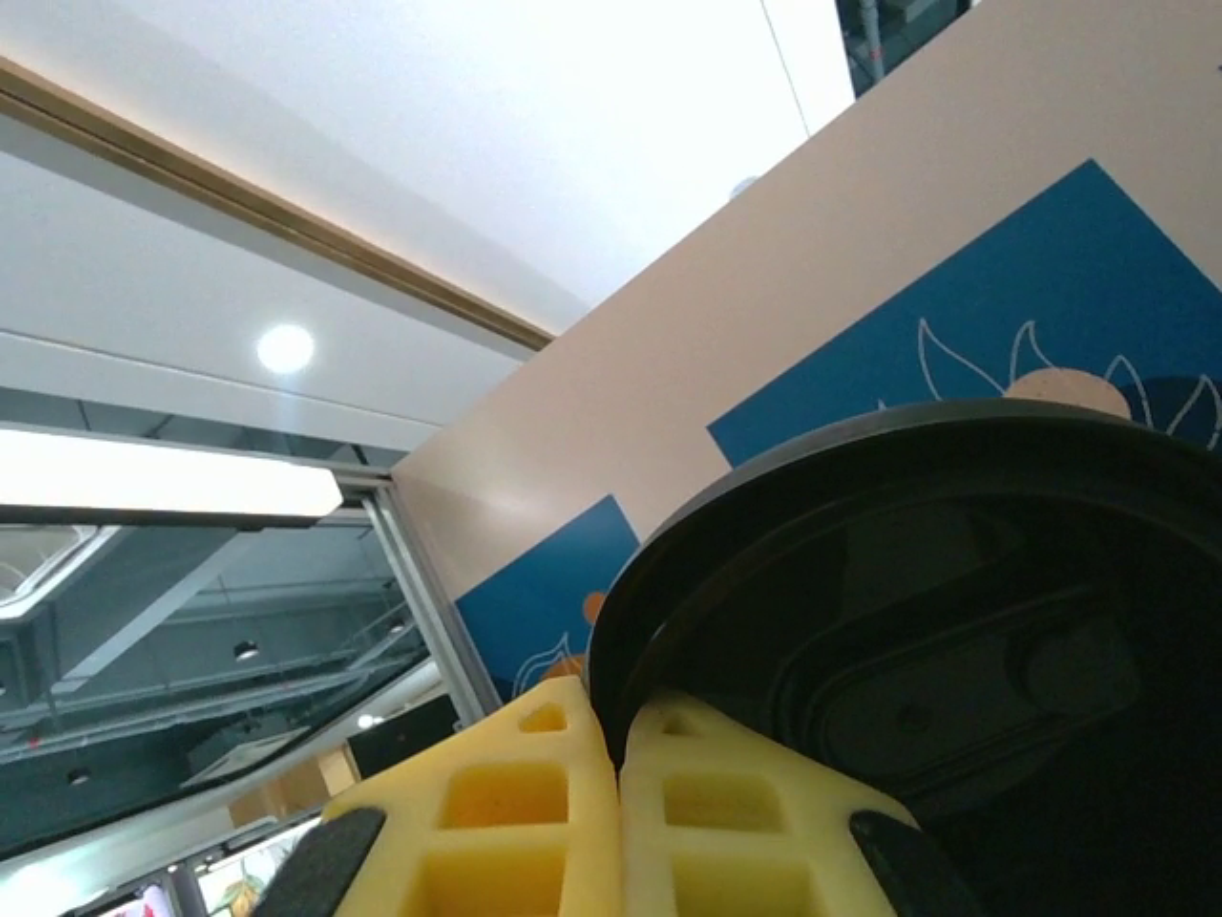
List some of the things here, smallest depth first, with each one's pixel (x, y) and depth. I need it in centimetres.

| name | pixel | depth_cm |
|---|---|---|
| linear ceiling light | [42, 476] | 54.2 |
| blue wall picture | [1077, 287] | 63.5 |
| blue wall picture | [531, 619] | 83.0 |
| round ceiling light | [285, 348] | 237.4 |

